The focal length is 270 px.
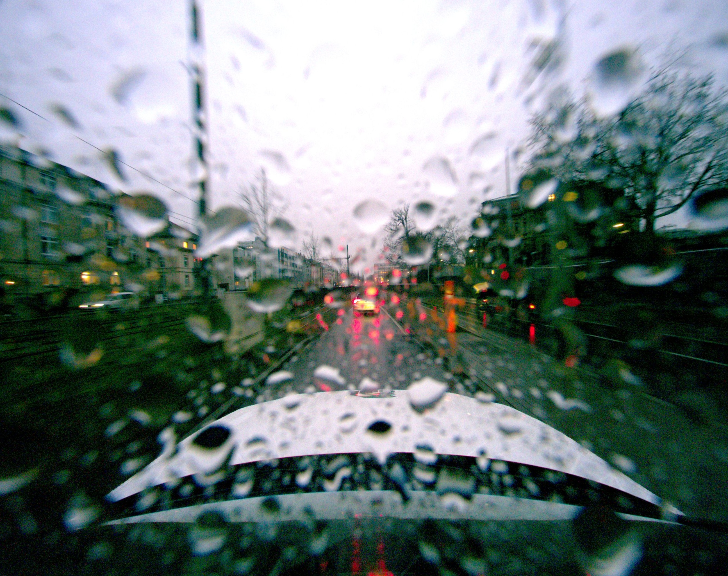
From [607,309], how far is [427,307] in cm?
771

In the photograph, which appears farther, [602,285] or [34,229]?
[34,229]

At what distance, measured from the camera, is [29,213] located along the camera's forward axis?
99.0ft

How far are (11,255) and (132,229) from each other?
16126 millimetres

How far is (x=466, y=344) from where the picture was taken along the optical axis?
6323 millimetres

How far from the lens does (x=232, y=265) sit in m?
73.8

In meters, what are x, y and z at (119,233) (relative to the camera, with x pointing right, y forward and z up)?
(-35.70, 38.92, 7.39)

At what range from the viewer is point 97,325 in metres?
12.7

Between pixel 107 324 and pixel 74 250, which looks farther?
pixel 74 250

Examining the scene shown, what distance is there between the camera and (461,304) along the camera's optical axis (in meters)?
8.67

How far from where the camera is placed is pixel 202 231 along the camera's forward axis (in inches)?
279

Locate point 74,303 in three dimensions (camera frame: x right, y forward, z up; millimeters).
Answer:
(-36666, 33939, -2100)

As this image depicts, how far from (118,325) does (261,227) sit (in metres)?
8.53

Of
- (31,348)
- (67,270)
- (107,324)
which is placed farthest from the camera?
(67,270)

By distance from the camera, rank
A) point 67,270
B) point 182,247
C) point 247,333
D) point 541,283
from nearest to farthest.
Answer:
point 247,333 → point 541,283 → point 67,270 → point 182,247

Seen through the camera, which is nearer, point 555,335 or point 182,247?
point 555,335

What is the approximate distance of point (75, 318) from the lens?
53.8 feet

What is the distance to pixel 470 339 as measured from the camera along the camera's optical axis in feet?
22.2

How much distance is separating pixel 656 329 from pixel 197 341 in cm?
1290

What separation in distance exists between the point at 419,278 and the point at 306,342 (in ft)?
146

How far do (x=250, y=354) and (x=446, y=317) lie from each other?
5.72 meters

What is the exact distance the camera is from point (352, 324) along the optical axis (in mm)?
16407

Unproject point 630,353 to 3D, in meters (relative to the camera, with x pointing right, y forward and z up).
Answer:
(5.39, 5.61, -1.36)
